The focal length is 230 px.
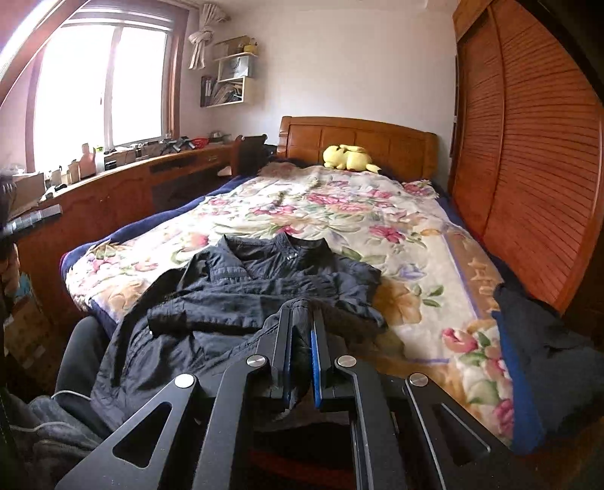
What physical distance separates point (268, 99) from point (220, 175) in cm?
90.5

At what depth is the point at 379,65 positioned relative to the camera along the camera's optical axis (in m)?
1.454

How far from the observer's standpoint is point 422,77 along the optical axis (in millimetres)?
1379

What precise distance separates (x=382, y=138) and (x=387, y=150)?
4.62 inches

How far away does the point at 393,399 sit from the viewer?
6.1cm

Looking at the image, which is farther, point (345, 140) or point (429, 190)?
point (345, 140)

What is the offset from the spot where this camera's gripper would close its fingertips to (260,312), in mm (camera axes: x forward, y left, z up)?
(264, 74, -59)

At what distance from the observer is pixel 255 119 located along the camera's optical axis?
203.0 centimetres

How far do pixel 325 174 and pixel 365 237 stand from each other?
40.52 inches

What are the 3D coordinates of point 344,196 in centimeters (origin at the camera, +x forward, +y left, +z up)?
(128.4, -23.6, 33.8)

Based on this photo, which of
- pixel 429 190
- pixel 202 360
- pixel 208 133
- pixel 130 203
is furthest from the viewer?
pixel 208 133

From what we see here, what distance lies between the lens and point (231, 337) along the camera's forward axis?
353 mm

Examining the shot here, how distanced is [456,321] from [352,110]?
6.421 ft

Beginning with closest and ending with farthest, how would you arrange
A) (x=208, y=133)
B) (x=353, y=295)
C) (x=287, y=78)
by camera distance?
1. (x=353, y=295)
2. (x=287, y=78)
3. (x=208, y=133)

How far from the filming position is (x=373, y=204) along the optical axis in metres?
1.150

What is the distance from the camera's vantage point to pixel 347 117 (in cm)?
179.0

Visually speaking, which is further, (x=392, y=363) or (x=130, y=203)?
(x=130, y=203)

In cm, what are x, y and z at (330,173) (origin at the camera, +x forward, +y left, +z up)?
(168.4, -20.4, 62.5)

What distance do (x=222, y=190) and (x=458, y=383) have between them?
1408 mm

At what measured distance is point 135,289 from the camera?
459 mm

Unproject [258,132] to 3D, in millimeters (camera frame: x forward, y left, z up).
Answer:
(2090, 446, 1245)

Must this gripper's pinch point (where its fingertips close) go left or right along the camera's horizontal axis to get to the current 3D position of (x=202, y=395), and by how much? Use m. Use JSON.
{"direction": "left", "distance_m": 0.034}

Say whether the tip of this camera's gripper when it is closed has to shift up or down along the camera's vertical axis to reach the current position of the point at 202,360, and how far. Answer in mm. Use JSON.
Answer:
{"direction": "down", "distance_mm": 120}

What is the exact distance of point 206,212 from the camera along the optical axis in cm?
98.4

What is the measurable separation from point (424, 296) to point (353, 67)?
6.754 ft

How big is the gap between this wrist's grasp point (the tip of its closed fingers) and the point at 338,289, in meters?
0.311

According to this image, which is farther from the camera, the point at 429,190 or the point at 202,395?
the point at 429,190
